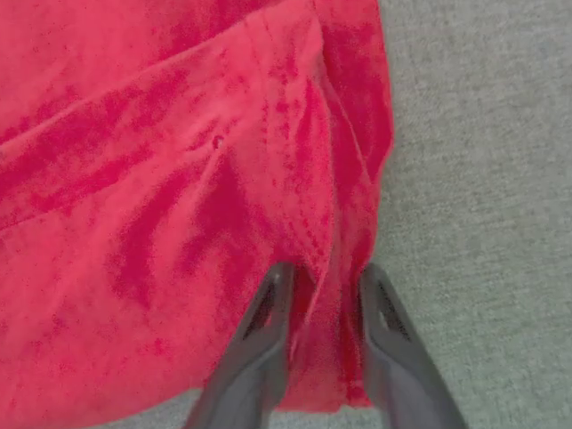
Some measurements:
Q1. Along the viewing direction, how far away is pixel <71, 158>? (in centimetres)
A1. 12.4 cm

Q2. Along the viewing direction, how far away is pixel <114, 93>? (in centimetres)
A2. 11.9 cm

Q3. Along the viewing direction, how far away is the hem at <27, 167>? (in centimetres)
A3. 12.4 cm

Q4. Along the viewing direction, how far away is pixel <42, 132>? (in centimetres)
A4. 12.0 cm

Q5. Along the viewing direction, how far away is pixel <511, 394>? (in centimetres)
A5. 10.9 cm

